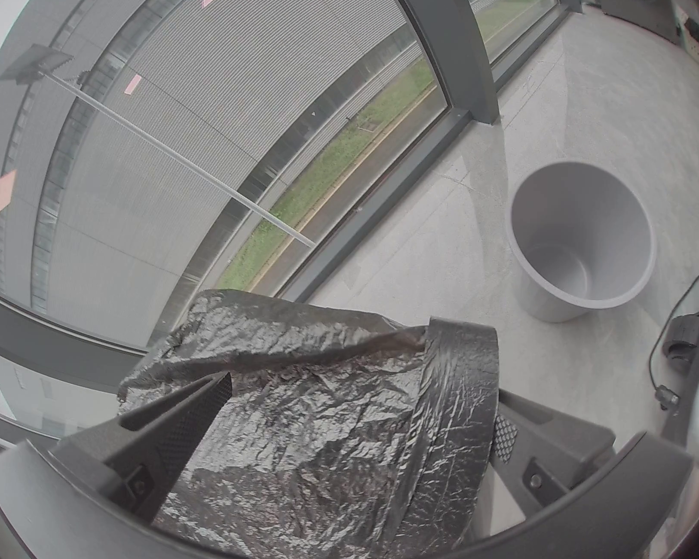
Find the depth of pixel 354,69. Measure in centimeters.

41.7

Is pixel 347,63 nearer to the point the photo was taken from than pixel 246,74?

no

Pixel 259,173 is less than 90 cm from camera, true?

yes

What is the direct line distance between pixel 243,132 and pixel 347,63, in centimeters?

31.1

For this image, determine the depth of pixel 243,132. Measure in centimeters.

40.2

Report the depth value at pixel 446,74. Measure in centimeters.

49.0

